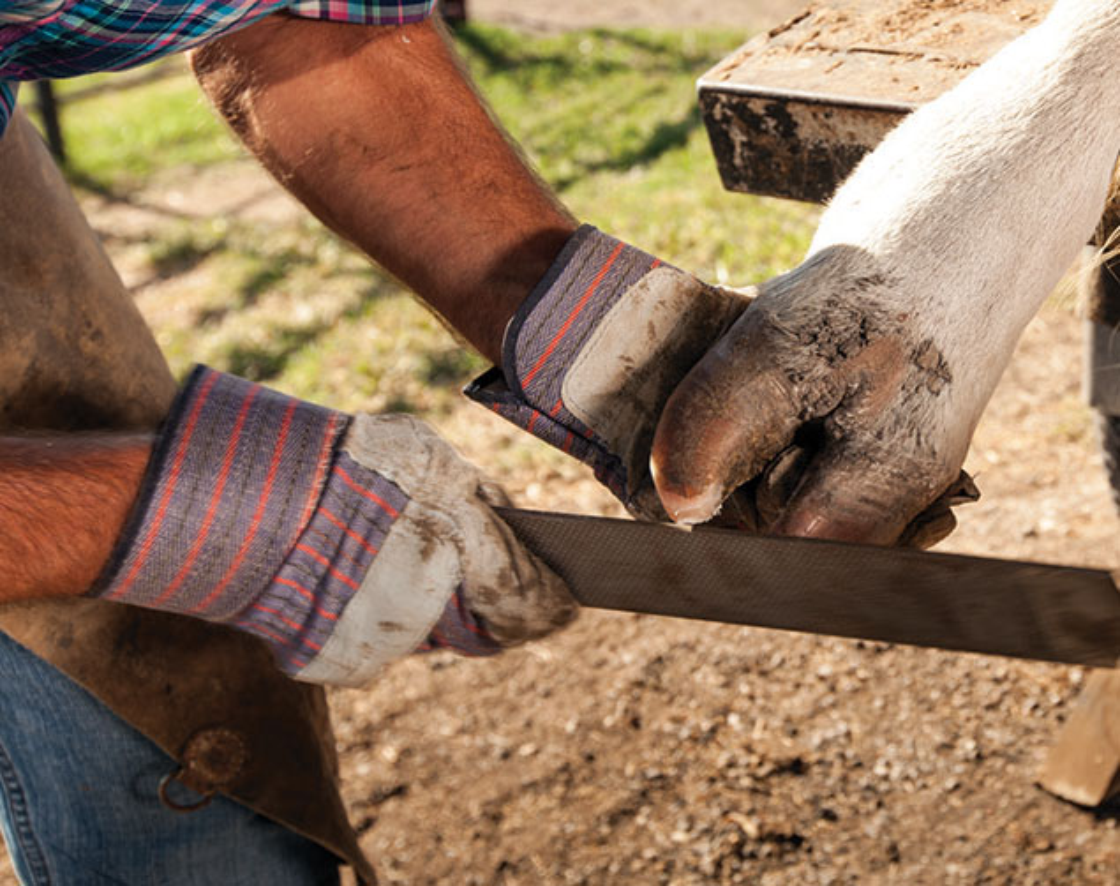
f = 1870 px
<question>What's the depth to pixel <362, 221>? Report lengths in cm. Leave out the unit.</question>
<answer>98.7</answer>
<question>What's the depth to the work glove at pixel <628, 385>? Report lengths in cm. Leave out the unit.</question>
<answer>91.9</answer>
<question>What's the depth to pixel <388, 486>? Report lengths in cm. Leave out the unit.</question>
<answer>88.4</answer>
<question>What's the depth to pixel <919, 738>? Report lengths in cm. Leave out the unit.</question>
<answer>125.8</answer>
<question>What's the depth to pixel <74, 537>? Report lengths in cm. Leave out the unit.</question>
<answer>85.1</answer>
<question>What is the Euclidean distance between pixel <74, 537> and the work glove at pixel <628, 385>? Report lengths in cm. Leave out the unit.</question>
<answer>27.3</answer>
